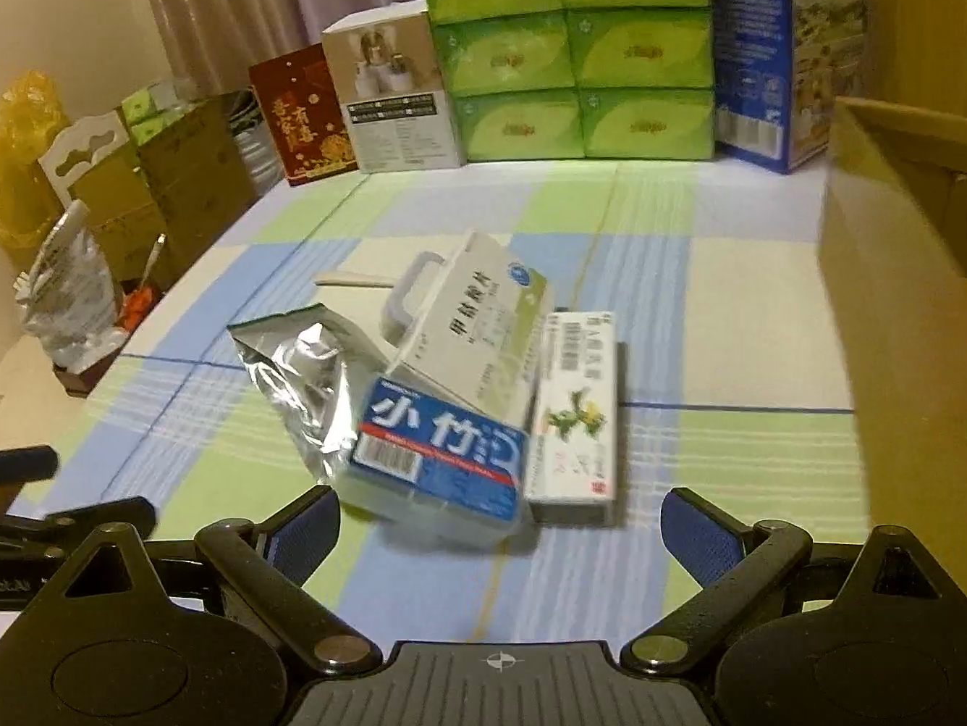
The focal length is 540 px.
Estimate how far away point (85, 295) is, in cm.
90.8
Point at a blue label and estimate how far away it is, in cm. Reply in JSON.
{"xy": [431, 445], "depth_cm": 22.8}
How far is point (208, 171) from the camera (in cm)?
113.3
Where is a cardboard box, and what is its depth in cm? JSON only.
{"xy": [789, 27], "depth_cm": 35.1}
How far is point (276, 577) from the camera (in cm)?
7.2
